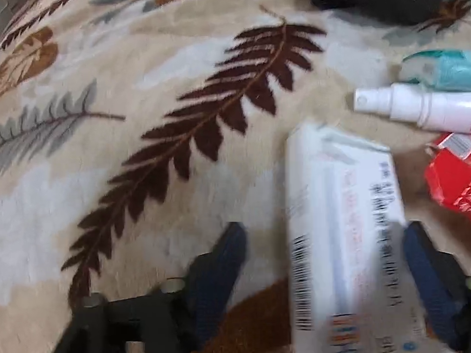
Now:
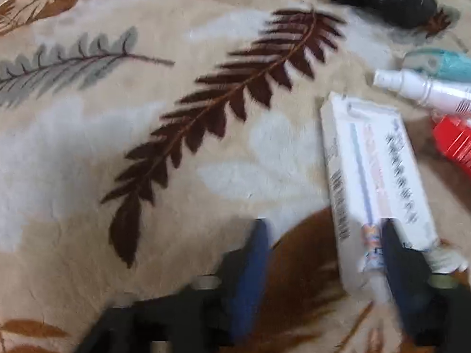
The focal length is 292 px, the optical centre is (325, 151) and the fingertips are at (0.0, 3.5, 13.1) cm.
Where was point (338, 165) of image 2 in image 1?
[301, 230]
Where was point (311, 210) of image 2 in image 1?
[262, 288]
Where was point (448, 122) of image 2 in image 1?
[449, 155]
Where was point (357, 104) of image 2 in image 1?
[332, 138]
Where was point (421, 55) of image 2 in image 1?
[416, 61]
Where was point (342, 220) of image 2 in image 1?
[303, 305]
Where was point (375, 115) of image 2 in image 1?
[354, 151]
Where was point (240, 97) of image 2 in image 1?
[185, 150]
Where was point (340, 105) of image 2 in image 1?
[312, 142]
